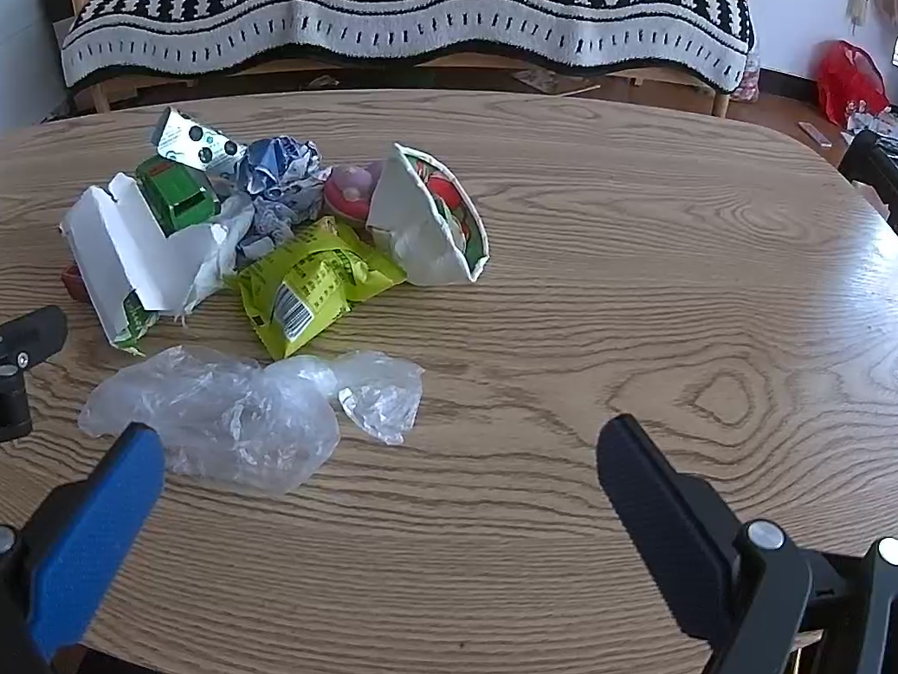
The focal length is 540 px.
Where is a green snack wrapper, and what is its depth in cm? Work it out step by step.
Pixel: (303, 284)
Endpoints: (250, 321), (368, 244)
Apparent size = √((368 - 250)² + (321 - 244)²) = 141 px
Physical size ≈ 8.3 cm
Distance from the camera = focal length × physical size / apparent size = 540 × 8.3 / 141 = 31.8 cm
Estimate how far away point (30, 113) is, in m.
1.504
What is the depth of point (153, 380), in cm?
24.6
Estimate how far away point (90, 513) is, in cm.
7.6
